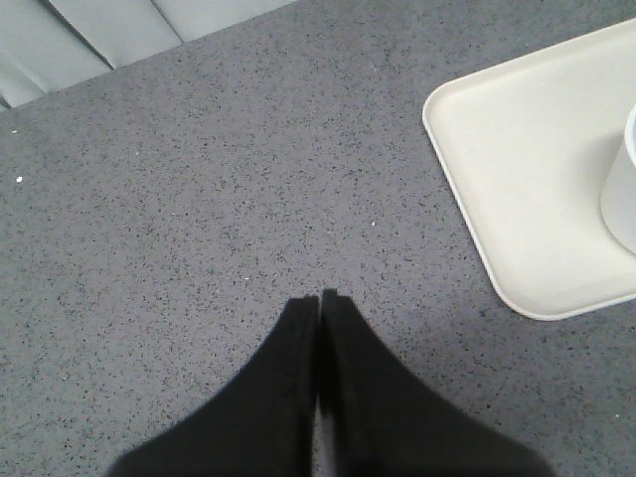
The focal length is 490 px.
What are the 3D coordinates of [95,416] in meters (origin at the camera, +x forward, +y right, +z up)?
(0.382, -0.173, -0.156)

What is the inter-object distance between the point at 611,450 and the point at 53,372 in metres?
0.41

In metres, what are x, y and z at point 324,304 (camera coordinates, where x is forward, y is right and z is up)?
(0.118, 0.001, -0.021)

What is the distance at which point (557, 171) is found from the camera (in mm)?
377

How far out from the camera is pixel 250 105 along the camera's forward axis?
0.49 metres

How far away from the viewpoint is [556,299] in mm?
333

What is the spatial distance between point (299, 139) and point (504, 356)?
0.26 m

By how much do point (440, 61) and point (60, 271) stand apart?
0.41 m

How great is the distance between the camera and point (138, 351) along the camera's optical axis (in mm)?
399

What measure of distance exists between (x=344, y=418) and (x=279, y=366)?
1.6cm

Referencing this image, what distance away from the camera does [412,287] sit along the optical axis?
36.5cm

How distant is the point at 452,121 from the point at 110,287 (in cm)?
33.3

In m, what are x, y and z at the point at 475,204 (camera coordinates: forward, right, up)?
(0.381, 0.122, 0.009)

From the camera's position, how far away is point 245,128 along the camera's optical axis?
0.48m

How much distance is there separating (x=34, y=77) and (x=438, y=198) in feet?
1.56

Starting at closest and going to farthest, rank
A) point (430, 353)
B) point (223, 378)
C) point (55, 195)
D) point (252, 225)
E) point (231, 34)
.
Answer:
point (430, 353), point (223, 378), point (252, 225), point (55, 195), point (231, 34)

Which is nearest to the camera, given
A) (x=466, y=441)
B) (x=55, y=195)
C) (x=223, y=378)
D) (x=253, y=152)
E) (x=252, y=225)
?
(x=466, y=441)

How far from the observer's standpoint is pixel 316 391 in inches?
3.91

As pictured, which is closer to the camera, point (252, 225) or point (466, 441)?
point (466, 441)

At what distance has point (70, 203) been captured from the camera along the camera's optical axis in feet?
1.62

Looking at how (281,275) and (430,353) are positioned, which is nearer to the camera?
(430,353)

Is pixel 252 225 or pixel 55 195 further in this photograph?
pixel 55 195

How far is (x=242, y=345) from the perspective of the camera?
379 millimetres
